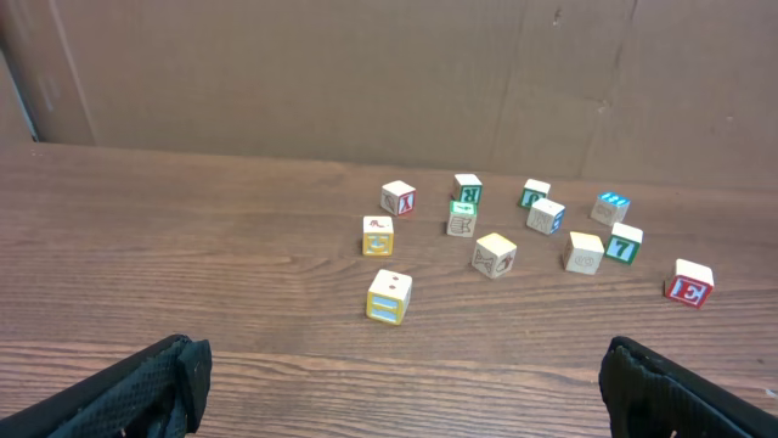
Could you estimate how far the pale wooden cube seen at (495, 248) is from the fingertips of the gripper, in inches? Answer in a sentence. Distance is 12.1 in.
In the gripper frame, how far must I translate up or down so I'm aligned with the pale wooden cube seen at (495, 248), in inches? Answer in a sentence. The gripper's vertical error to the pale wooden cube seen at (495, 248), expressed in its own frame, is 4.8 in down.
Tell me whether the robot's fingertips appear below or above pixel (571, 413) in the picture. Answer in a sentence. The robot's fingertips appear above pixel (571, 413) in the picture.
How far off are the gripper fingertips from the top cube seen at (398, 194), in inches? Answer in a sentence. The top cube seen at (398, 194) is 15.1 in away.
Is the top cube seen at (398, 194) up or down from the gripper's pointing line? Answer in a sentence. In the gripper frame, the vertical direction toward the top cube seen at (398, 194) is down.
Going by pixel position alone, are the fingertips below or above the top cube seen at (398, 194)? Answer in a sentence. In the image, the fingertips are below the top cube seen at (398, 194).
